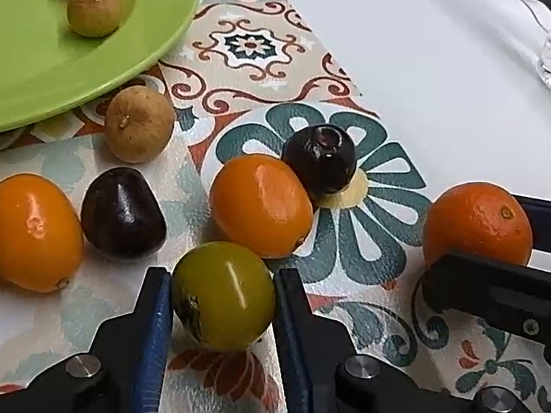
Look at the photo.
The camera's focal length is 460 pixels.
Input: The small brown-green fruit seen at <94, 7>: which way does the yellow-green fruit seen at <224, 293> have to move to get there, right or left? Format: JSON
Output: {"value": "left"}
Input: Which way does the tan fruit seen at <139, 122> need to move, left or right, to be horizontally centred in the photo? Format: JSON
Output: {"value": "right"}
Input: Using the tan fruit seen at <139, 122> as the baseline, is the yellow-green fruit seen at <224, 293> closer to the camera or farther from it? Format: JSON
Output: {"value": "closer"}
Input: Is the tan fruit seen at <139, 122> more than 0.04m wide from edge to edge? Format: JSON
Output: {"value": false}
Input: vertically in the picture, does the small brown-green fruit seen at <94, 7> go down or up to reach the yellow-green fruit seen at <224, 293>? Format: JSON
Output: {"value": "down"}
Input: To bring the yellow-green fruit seen at <224, 293> over to the tan fruit seen at <139, 122>, does the robot need to move it down or up in the image? Format: JSON
Output: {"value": "up"}
Input: To be at the yellow-green fruit seen at <224, 293>, must the small brown-green fruit seen at <94, 7> go farther from the camera or closer to it? Format: JSON
Output: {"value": "closer"}
